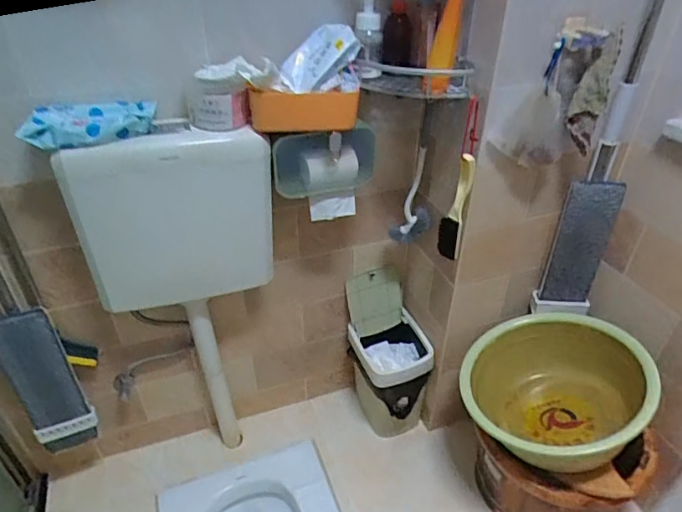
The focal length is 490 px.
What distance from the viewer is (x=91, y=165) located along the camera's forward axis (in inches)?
31.49

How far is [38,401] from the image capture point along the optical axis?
1086 mm

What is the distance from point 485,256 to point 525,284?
0.742 feet

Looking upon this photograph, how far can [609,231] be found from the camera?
1.156 metres

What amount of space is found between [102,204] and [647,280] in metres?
1.193

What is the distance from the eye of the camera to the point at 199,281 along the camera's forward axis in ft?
3.383

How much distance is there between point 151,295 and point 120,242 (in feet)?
0.485

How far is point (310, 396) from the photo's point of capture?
152.6 cm

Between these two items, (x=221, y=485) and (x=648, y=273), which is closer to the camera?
(x=648, y=273)

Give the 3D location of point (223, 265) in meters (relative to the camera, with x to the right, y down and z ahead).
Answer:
(-0.250, 0.020, 1.037)

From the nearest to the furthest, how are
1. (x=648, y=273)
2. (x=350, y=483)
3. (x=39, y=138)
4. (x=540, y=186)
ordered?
1. (x=39, y=138)
2. (x=540, y=186)
3. (x=648, y=273)
4. (x=350, y=483)

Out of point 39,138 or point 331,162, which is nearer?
point 39,138

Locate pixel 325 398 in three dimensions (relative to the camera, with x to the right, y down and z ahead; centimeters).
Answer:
(-5.0, 44.9, 153.3)

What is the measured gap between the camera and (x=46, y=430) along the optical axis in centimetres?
112.8

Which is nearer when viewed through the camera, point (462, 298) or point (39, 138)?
point (39, 138)

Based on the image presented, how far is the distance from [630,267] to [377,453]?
0.842 m

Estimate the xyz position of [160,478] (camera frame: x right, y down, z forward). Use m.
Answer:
(-0.507, 0.621, 1.357)

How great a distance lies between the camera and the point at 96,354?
118.2 cm

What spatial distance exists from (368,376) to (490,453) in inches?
14.03

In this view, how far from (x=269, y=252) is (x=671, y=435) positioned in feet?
3.401

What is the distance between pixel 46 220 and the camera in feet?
3.187

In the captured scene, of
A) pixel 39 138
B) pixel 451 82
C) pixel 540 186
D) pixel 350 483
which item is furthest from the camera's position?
pixel 350 483

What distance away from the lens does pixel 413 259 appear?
133.1 cm
